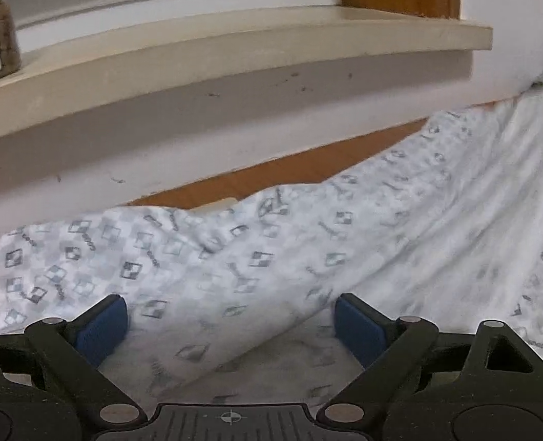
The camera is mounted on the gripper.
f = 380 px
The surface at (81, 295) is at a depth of 16.5cm.
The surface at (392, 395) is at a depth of 6.9cm.
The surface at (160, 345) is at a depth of 14.9cm.
